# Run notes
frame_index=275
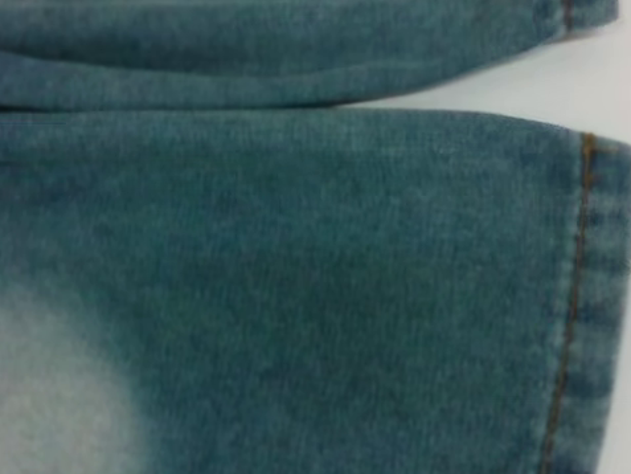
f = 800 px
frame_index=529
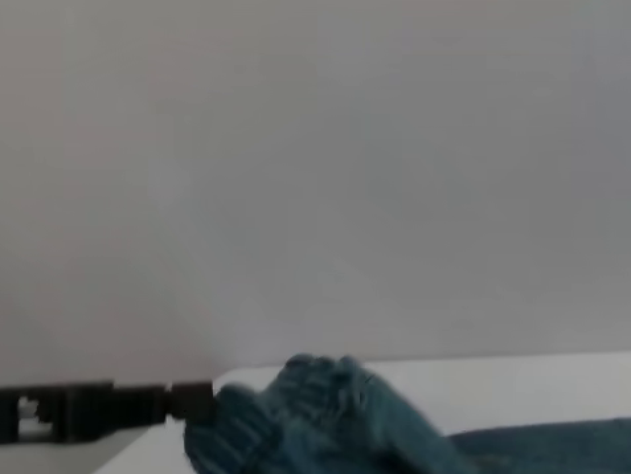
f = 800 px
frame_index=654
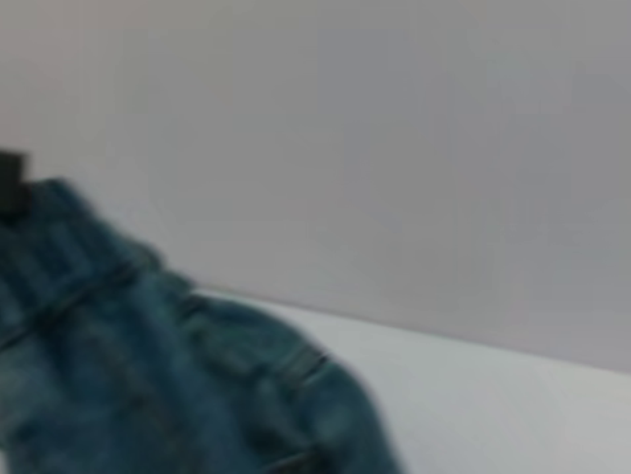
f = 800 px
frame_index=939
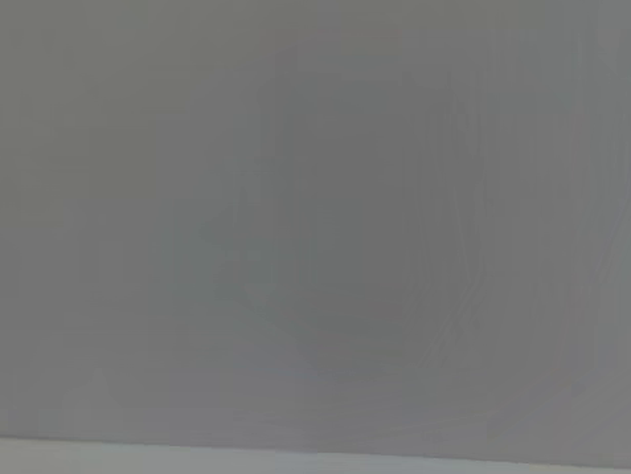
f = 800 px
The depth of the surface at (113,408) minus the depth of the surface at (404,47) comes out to 153 mm.
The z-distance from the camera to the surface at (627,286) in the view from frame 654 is 394 mm.
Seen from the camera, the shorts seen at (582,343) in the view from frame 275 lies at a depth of 219 mm.
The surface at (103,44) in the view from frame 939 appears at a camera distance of 492 mm.
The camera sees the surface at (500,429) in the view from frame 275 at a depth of 217 mm.
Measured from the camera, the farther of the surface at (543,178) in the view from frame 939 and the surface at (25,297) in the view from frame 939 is the surface at (25,297) in the view from frame 939.
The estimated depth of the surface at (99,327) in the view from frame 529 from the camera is 897 mm.
